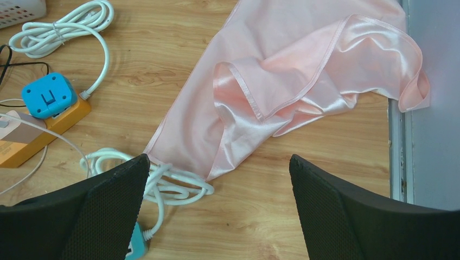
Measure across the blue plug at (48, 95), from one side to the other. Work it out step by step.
True size: about 5.9 cm
Opposite edges: (40, 78), (57, 113)
Size in the image = sqrt((57 - 40)^2 + (113 - 78)^2) = 39 px
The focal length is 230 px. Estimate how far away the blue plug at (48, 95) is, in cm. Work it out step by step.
Distance from the camera = focal length * true size / size in the image = 230 * 5.9 / 39 = 34.8 cm
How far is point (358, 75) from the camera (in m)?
0.344
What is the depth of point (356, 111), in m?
0.356
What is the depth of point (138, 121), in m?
0.381
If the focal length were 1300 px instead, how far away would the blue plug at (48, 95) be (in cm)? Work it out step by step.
Distance from the camera = focal length * true size / size in the image = 1300 * 5.9 / 39 = 196.7 cm
